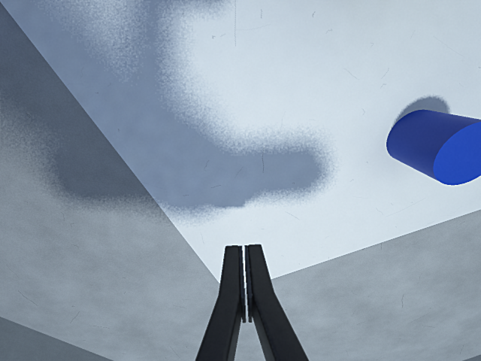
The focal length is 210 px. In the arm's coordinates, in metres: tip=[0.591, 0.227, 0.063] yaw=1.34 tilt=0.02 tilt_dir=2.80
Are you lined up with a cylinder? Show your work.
Cylinder: at (438, 145)
Going straight down, the gripper lands at: (240, 203)
Gap right in the picture ≈ 0.097 m
Gap up in the picture ≈ 0.051 m
Picture right, in the arm's axes = (cos(yaw), sin(yaw)) = (cos(1.34), sin(1.34)) = (0.229, 0.973)
Picture up, in the arm's axes = (-sin(yaw), cos(yaw)) = (-0.973, 0.229)
Move = gap right × picture right + gap up × picture up = 0.097 × (0.229, 0.973) + 0.051 × (-0.973, 0.229) = (-0.027, 0.106) m
Target = tip + move = (0.591, 0.227) + (-0.027, 0.106) = (0.564, 0.333) m
Length of the move = √((-0.027)² + 0.106²) = 0.109 m
Lined up (within 0.02 m)? 0.109 ≥ 0.02, so no
